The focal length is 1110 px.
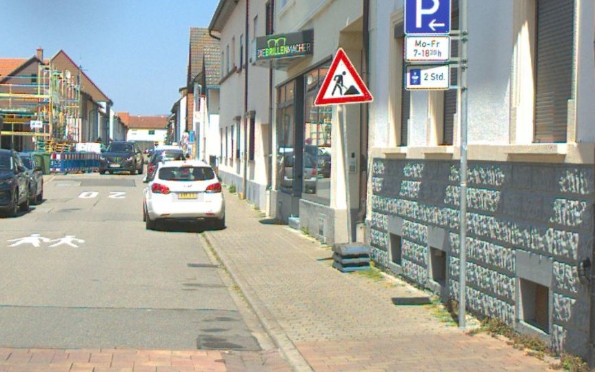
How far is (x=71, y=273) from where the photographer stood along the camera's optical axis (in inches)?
601

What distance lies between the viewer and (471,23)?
36.5ft

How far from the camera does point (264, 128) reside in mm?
33129

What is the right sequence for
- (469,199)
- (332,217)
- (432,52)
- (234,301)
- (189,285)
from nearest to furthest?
(432,52) → (469,199) → (234,301) → (189,285) → (332,217)

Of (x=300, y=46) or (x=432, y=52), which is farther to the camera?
(x=300, y=46)

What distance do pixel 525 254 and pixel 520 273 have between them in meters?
0.19

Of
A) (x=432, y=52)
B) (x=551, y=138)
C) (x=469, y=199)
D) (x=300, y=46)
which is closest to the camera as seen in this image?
(x=551, y=138)

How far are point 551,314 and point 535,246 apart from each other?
545mm

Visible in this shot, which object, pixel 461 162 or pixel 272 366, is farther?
pixel 461 162

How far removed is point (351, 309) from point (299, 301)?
96 cm

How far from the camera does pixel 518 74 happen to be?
9866 mm

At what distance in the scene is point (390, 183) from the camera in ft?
48.8

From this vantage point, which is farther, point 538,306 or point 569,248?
point 538,306

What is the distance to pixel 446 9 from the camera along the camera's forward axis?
33.8 ft

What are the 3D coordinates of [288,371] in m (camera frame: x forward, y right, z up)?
(8.67, -0.07, -1.37)

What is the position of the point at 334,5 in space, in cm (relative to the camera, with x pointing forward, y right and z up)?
(1948, 65, 300)

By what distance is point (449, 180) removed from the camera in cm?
1200

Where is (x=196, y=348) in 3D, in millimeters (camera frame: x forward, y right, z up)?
(9608, -876, -1334)

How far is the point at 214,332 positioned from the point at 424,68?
3.07 meters

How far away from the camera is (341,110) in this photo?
62.8ft

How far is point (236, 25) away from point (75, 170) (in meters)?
17.0

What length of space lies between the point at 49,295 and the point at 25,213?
57.9ft

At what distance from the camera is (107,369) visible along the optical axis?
8471 millimetres
